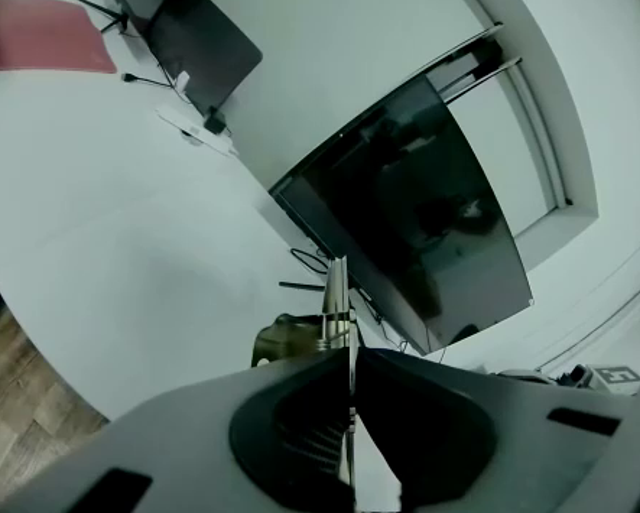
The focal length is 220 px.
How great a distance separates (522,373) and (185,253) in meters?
0.50

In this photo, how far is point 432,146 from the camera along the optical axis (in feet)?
1.04

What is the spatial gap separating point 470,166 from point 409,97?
0.16 metres

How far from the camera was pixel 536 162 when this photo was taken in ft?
1.96

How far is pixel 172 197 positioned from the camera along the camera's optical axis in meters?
0.36

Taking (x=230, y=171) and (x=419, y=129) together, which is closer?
(x=419, y=129)

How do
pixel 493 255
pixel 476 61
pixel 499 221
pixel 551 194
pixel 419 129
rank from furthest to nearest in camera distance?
pixel 551 194 → pixel 476 61 → pixel 493 255 → pixel 499 221 → pixel 419 129

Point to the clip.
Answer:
(338,301)

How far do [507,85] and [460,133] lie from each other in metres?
0.65

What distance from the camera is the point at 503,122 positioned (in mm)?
564

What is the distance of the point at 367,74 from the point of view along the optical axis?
564 millimetres

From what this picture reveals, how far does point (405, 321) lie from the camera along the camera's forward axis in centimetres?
53.1

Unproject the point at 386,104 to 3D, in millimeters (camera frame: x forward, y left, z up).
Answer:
(305, -105, 255)

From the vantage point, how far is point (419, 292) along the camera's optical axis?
47.4 cm

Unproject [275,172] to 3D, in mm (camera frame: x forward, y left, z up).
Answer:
(779, 172, 309)

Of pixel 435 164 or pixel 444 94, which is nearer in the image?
pixel 435 164

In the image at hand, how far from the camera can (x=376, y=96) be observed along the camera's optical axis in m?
0.60

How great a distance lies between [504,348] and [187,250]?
1.44 meters
